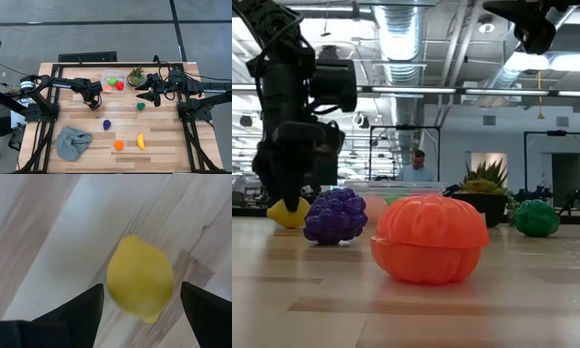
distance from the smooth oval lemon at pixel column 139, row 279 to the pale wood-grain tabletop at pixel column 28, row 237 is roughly 84 mm
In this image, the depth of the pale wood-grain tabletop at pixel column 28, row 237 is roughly 115 mm.
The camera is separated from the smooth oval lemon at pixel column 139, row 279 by 91 mm.
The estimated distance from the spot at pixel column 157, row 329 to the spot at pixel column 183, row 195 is 117 mm.
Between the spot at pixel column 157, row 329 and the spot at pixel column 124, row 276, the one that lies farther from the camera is the spot at pixel column 157, row 329.
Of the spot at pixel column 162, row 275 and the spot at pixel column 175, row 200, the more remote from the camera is the spot at pixel column 175, row 200.
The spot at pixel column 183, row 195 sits 113 mm from the camera.
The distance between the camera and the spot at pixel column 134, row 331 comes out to 142 mm.
